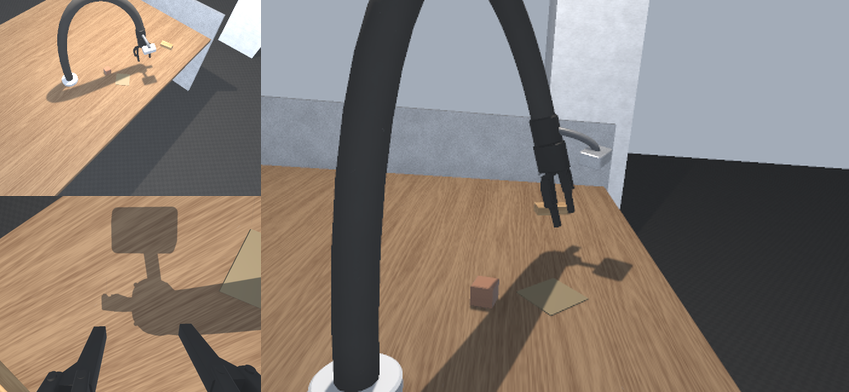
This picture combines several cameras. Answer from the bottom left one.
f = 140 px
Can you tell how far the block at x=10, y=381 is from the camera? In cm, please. 20.3 cm from the camera.
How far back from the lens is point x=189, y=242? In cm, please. Depth: 17.4 cm.
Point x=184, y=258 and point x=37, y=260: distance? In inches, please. Close to 7.7 in.
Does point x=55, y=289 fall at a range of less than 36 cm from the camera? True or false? True.
